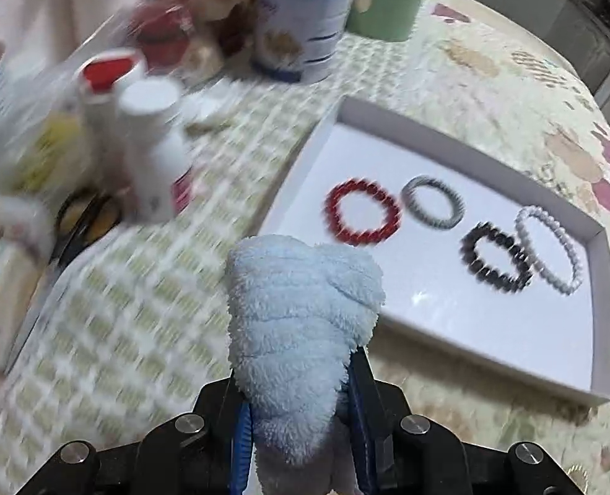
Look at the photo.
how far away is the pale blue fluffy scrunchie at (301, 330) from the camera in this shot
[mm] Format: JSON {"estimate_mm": 93}
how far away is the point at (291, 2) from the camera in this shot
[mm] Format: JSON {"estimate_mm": 331}
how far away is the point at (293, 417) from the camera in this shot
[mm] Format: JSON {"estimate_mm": 87}
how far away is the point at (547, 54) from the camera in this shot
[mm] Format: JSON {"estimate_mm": 706}
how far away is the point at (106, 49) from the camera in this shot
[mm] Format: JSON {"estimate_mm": 286}
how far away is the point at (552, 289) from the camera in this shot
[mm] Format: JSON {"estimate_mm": 318}
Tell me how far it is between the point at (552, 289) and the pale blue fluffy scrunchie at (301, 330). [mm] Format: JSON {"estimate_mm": 333}
